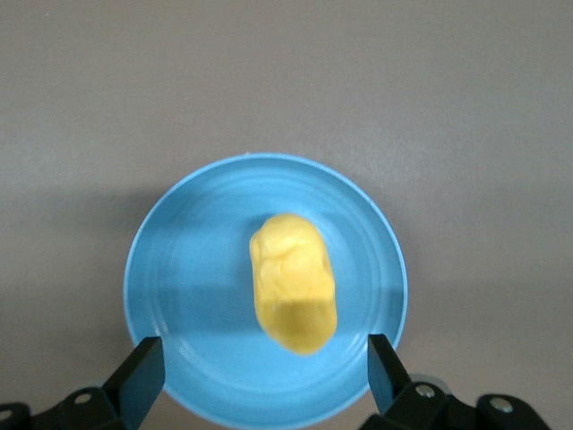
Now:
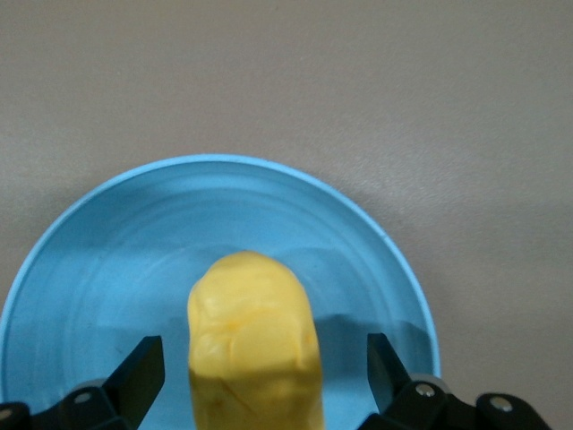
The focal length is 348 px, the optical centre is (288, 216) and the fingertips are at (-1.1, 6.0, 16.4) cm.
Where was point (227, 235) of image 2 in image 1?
[267, 206]
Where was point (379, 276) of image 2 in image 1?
[368, 229]
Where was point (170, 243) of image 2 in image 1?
[228, 214]
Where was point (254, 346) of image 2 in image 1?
[295, 267]
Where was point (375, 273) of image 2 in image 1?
[365, 227]
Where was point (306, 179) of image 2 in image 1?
[319, 167]
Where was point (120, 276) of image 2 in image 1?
[194, 239]
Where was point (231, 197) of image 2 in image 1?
[268, 180]
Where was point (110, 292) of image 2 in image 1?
[187, 250]
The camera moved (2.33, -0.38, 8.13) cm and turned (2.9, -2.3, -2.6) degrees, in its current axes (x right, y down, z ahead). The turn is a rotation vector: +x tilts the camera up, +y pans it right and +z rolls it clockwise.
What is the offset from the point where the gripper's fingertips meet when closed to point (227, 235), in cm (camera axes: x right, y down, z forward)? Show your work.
In image 1: (267, 206)
Lens distortion: small
Corrected for the turn = (267, 206) rotated by (-2.9, 2.3, 2.6) degrees = (281, 223)
Disparity in x = 281 - 227 = 54 px
Pixels from centre = 281 - 288 = -7 px
Depth = (focal length × move right - pixels from centre × move ahead) / disparity = (348 × 2.33 - (-7) × 8.13) / 54 = (810.84 - (-56.91)) / 54 = 867.75 / 54 = 16.1 cm
Right of the camera = (x - centre x) × depth / focal length = (227 - 288) × 16.1 / 348 = -2.8 cm
Down from the camera = (y - centre y) × depth / focal length = (235 - 216) × 16.1 / 348 = 0.9 cm
Offset = (right, down, depth) - fingertips = (-2.8, 0.9, 16.1) - (-1.1, 6.0, 16.4) = (-1.7, -5.1, -0.3) cm
Between the fingers? no
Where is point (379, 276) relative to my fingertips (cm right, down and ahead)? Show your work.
In image 1: (368, 229)
Lens distortion: small
Corrected for the turn = (368, 229) rotated by (-2.9, 2.3, 2.6) degrees = (382, 251)
Disparity in y = 251 - 276 = -25 px
Pixels from centre = 251 - 216 = 35 px
Depth = (focal length × move down - pixels from centre × move ahead) / disparity = (348 × (-0.38) - 35 × 8.13) / (-25) = (-132.24 - 284.55) / (-25) = -416.79 / (-25) = 16.7 cm
Right of the camera = (x - centre x) × depth / focal length = (379 - 288) × 16.7 / 348 = 4.4 cm
Down from the camera = (y - centre y) × depth / focal length = (276 - 216) × 16.7 / 348 = 2.9 cm
Offset = (right, down, depth) - fingertips = (4.4, 2.9, 16.7) - (-1.1, 6.0, 16.4) = (5.5, -3.1, 0.3) cm
Between the fingers? no
